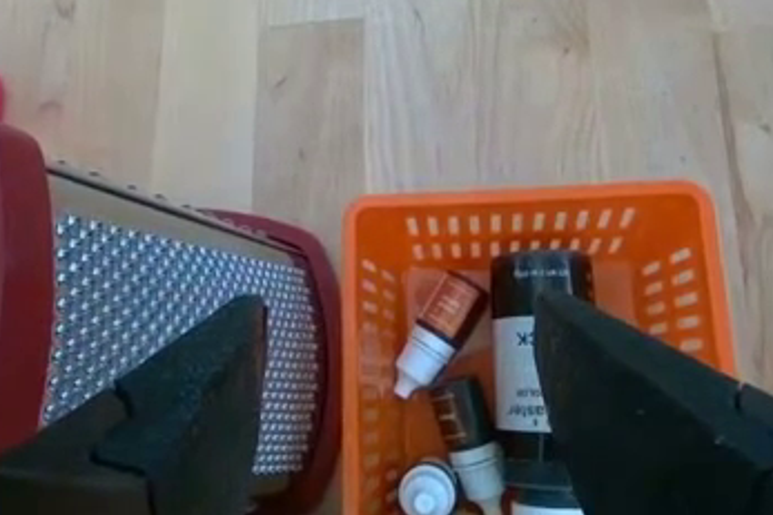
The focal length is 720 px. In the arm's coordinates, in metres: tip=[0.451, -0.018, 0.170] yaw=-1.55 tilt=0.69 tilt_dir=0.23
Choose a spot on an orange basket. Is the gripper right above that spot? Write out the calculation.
Orange basket: at (680, 232)
Where the gripper would land: (434, 386)
Error right in the picture ≈ 0.080 m
Error up in the picture ≈ 0.044 m
Picture right, in the arm's axes = (cos(yaw), sin(yaw)) = (cos(-1.55), sin(-1.55)) = (0.021, -1.000)
Picture up, in the arm's axes = (-sin(yaw), cos(yaw)) = (1.000, 0.021)
Move = error right × picture right + error up × picture up = 0.080 × (0.021, -1.000) + 0.044 × (1.000, 0.021) = (0.046, -0.079) m
Goal = tip + move = (0.451, -0.018) + (0.046, -0.079) = (0.497, -0.097) m
Length of the move = √(0.046² + (-0.079)²) = 0.091 m
Lined up (within 0.02 m)? 0.091 ≥ 0.02, so no
